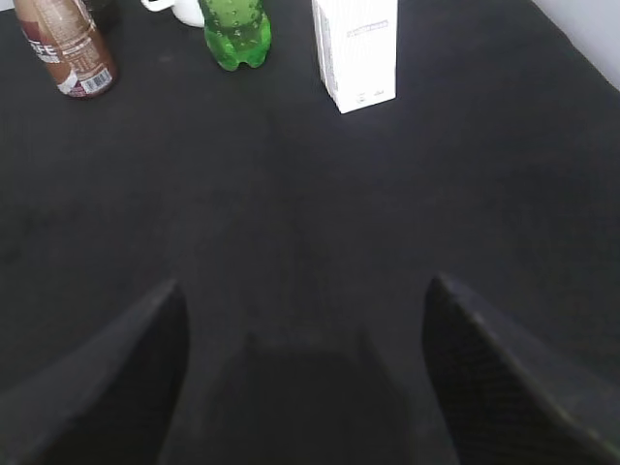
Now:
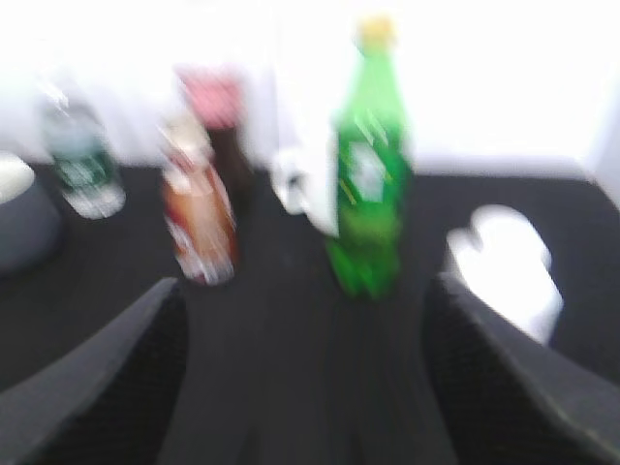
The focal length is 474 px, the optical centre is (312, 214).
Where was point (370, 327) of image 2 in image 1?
[255, 90]
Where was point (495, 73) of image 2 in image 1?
out of view
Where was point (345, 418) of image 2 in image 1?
[246, 160]
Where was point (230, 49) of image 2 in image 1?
out of view
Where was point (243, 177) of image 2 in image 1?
out of view
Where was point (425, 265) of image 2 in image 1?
[297, 29]
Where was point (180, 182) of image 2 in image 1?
out of view
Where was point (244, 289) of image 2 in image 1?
[130, 92]
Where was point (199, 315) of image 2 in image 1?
[92, 124]
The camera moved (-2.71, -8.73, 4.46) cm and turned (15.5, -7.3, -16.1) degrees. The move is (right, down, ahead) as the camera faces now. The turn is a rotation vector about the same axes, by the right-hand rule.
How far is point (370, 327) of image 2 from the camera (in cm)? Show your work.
In image 1: (255, 90)
Lens distortion: small
With the camera's turn undone = (255, 90) rotated by (-15.5, 7.3, 16.1) degrees = (334, 218)
Parallax in y = 218 - 327 = -109 px
Pixels from centre = 218 - 214 = 4 px
Depth = (focal length × move down - pixels from centre × move ahead) / parallax = (474 × (-8.73) - 4 × 4.46) / (-109) = (-4138.02 - 17.84) / (-109) = -4155.86 / (-109) = 38.1 cm
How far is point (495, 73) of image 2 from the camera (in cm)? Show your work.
In image 1: out of view, so can't triangulate
Depth ≈ 54.9 cm
